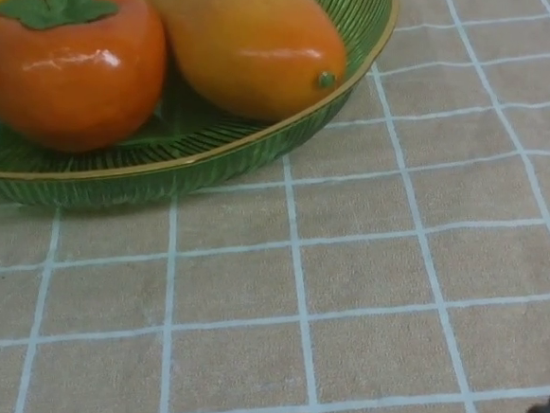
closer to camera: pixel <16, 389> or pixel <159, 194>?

Pixel <16, 389>.

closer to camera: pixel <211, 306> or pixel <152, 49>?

Pixel <211, 306>.

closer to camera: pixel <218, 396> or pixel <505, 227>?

Pixel <218, 396>.

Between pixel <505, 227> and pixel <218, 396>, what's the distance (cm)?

13 cm.

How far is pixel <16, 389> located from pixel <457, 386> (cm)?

15 cm.

